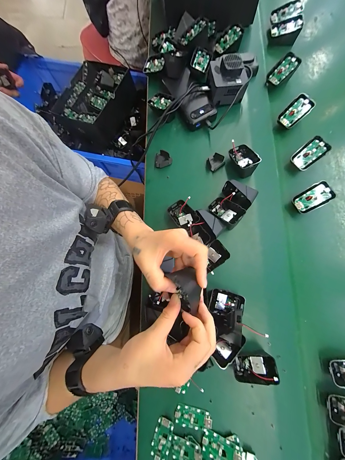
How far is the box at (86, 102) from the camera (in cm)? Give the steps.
Edges: (129, 70), (60, 139)
True span ≈ 34.9 cm
Span in pixels = √((129 − 60)² + (139 − 70)²) = 98 px
Focal length ≈ 170 px
Distance from the camera = focal length × true span / span in pixels = 170 × 34.9 / 98 = 60.5 cm
